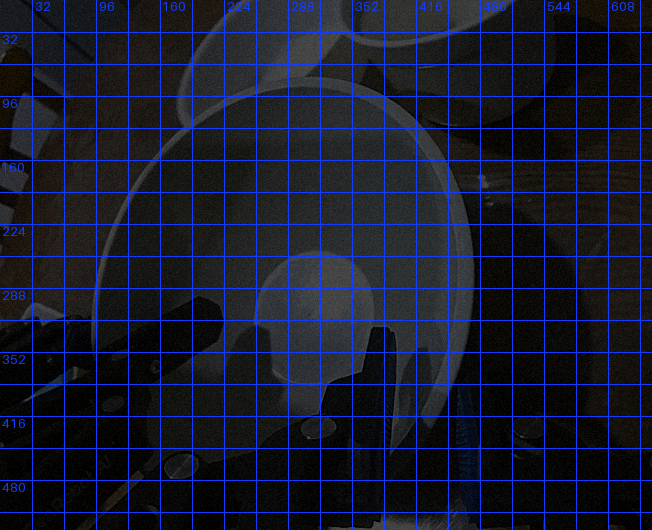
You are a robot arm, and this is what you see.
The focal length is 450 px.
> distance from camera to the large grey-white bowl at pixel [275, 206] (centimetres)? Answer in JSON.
{"value_cm": 18}
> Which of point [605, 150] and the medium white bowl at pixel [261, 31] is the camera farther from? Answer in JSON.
{"value": "medium white bowl at pixel [261, 31]"}
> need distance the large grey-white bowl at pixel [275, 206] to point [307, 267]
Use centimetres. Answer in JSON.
{"value_cm": 3}
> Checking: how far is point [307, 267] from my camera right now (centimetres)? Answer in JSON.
{"value_cm": 18}
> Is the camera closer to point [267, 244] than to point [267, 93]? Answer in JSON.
{"value": false}
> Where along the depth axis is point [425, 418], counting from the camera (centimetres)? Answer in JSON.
{"value_cm": 9}
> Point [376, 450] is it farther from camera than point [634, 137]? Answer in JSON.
{"value": false}
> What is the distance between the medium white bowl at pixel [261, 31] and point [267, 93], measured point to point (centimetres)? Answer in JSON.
{"value_cm": 12}
